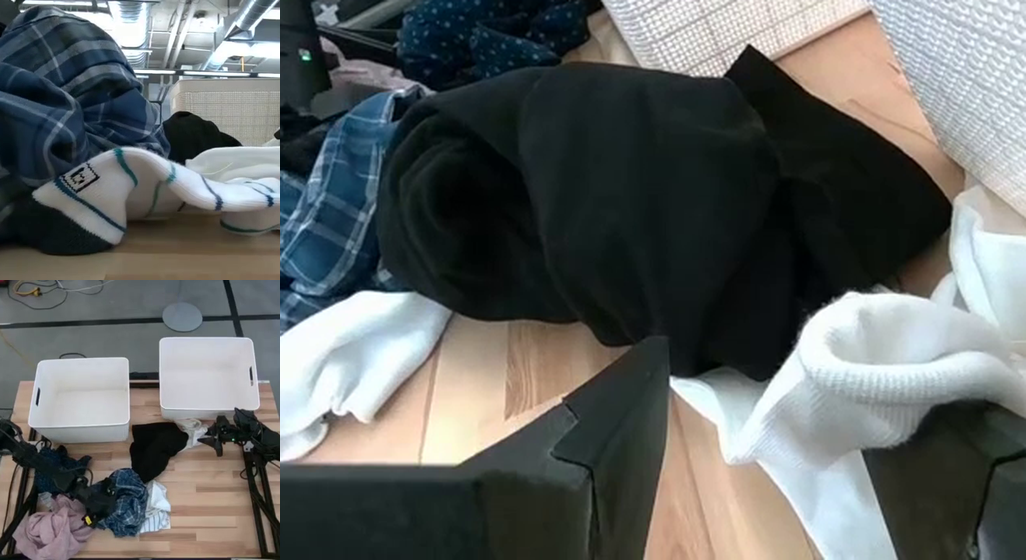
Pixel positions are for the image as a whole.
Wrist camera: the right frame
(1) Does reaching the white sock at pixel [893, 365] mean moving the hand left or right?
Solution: right
